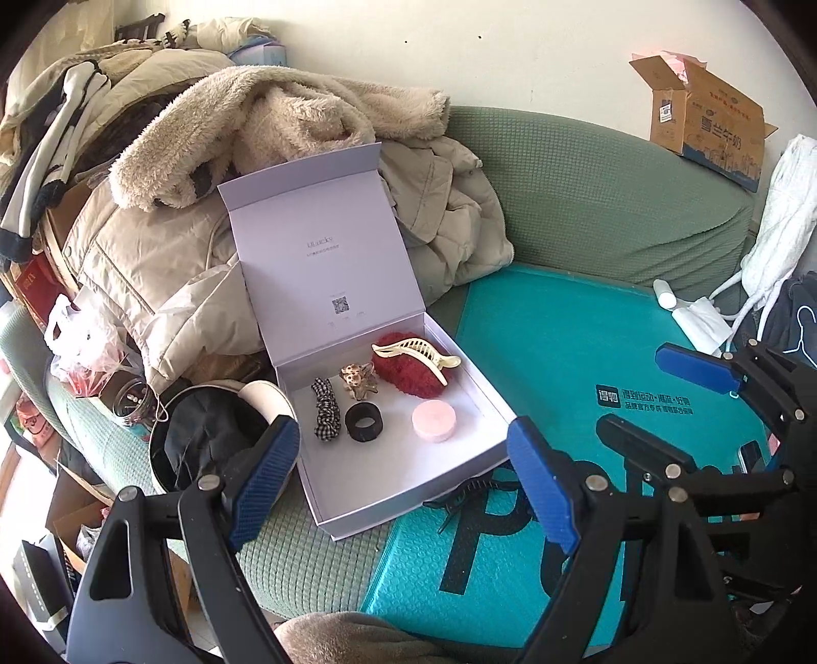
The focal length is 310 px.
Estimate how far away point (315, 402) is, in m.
0.459
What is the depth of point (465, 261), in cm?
59.6
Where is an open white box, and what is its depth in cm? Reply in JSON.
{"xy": [475, 394], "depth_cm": 42.2}
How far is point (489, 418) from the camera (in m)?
0.404
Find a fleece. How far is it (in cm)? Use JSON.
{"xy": [286, 117], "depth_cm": 35.7}
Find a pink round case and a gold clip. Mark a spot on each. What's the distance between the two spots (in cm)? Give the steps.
Pink round case: pixel (433, 419), depth ~ 39.6 cm
Gold clip: pixel (358, 381), depth ~ 42.8 cm
Difference across the image ~ 11.1 cm
Depth difference = 42.8 - 39.6 = 3.2 cm
Straight-line distance = sqrt(difference across the image**2 + depth difference**2) = sqrt(11.1**2 + 3.2**2) = 11.6 cm
